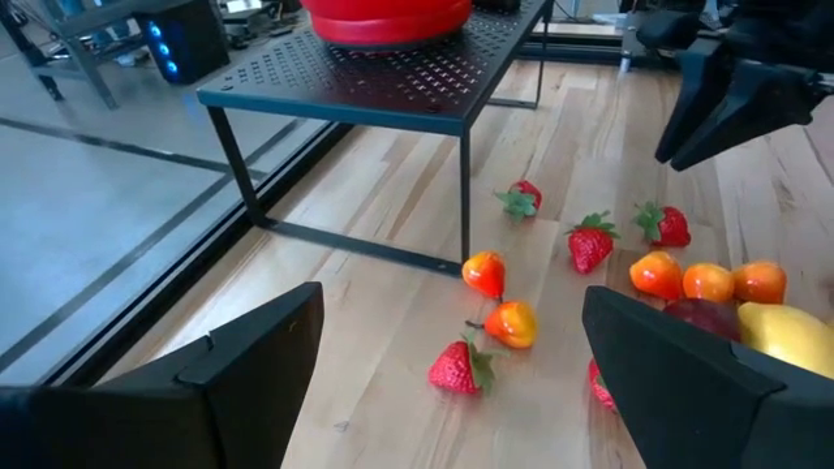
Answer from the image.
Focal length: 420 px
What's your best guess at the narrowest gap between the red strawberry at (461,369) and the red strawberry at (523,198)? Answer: 14 centimetres.
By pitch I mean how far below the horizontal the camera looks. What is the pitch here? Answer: 42 degrees.
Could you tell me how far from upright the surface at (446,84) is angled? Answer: 89 degrees.
